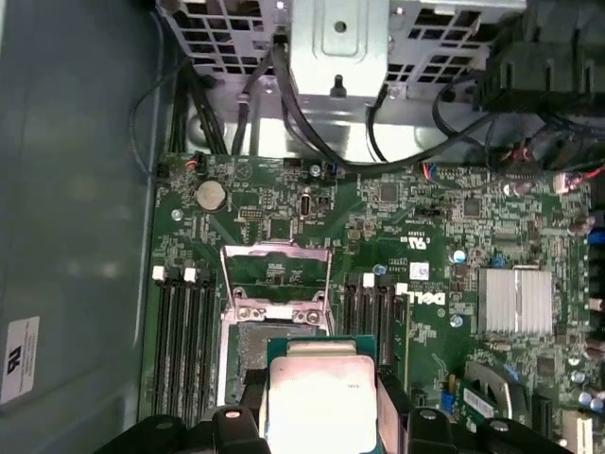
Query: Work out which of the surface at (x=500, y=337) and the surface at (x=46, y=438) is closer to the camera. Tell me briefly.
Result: The closer one is the surface at (x=46, y=438).
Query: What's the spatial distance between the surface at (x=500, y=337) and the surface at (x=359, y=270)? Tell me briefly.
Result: Straight line: 4.2 inches.
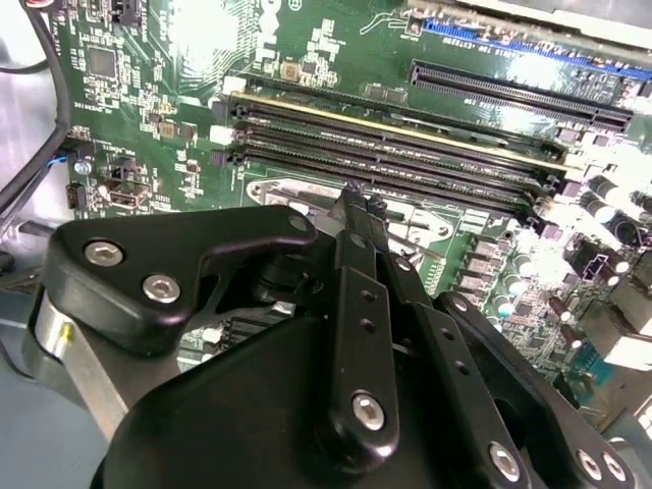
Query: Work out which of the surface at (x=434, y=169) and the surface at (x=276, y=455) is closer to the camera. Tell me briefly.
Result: The closer one is the surface at (x=276, y=455).
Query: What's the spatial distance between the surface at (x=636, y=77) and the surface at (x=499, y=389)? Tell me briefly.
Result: Straight line: 5.7 inches.
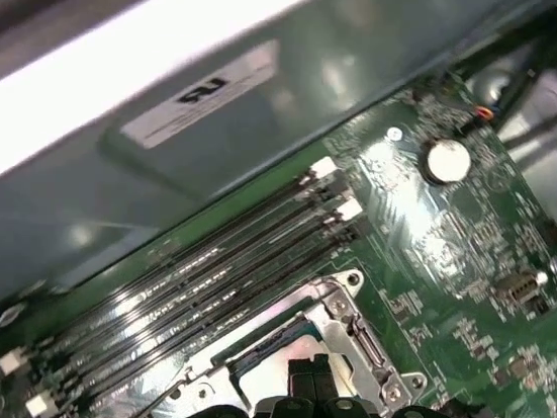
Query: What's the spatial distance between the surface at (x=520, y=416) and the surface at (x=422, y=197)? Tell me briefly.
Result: Straight line: 4.4 inches.
